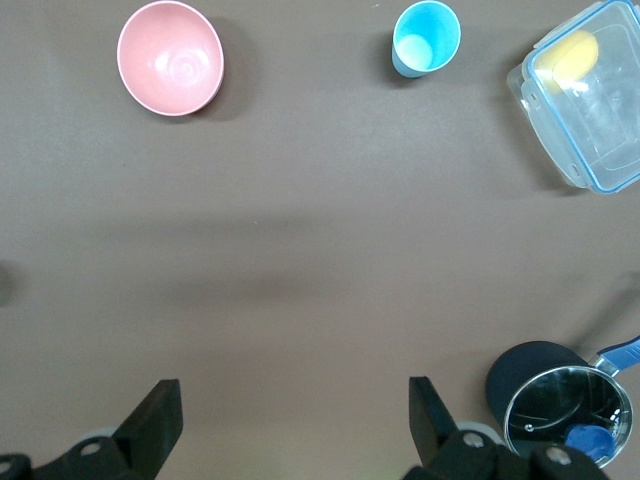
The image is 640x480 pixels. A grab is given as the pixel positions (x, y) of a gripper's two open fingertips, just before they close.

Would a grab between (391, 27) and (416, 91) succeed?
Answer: No

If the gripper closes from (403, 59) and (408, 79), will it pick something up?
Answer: No

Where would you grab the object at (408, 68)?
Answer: [[391, 71], [407, 57]]

